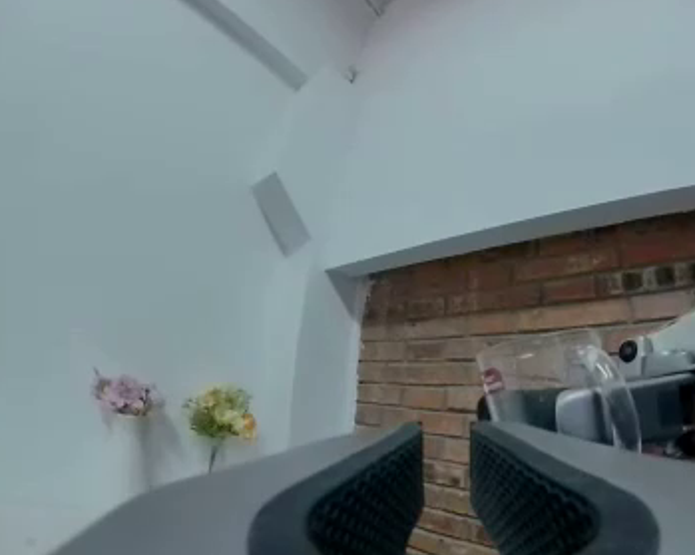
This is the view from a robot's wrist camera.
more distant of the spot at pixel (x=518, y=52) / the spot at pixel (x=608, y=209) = spot at pixel (x=518, y=52)
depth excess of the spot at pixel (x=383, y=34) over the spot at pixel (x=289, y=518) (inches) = 47.4
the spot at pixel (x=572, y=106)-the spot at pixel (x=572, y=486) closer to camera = spot at pixel (x=572, y=486)
